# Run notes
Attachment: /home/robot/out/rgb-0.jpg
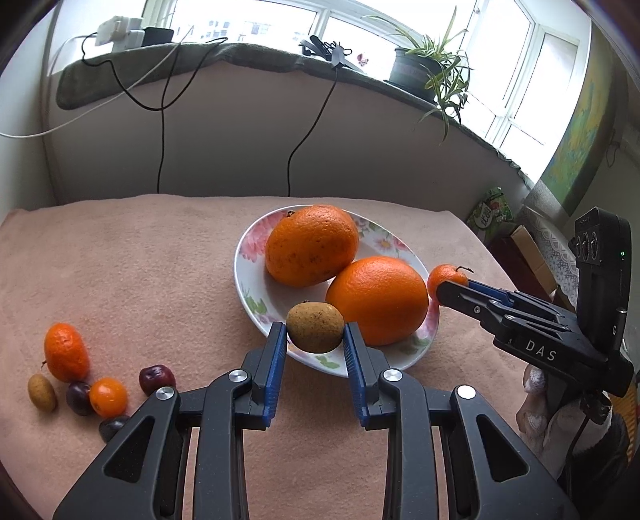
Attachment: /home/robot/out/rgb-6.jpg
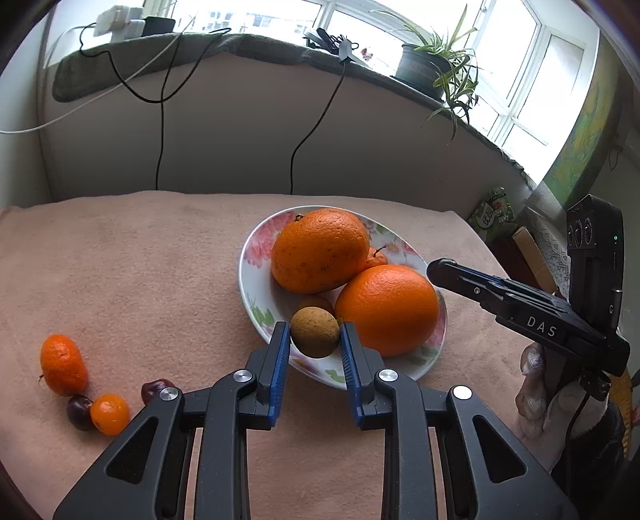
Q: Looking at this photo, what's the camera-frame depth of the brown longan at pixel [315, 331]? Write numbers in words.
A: eleven centimetres
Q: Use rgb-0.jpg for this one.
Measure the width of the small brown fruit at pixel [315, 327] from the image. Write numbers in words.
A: three centimetres
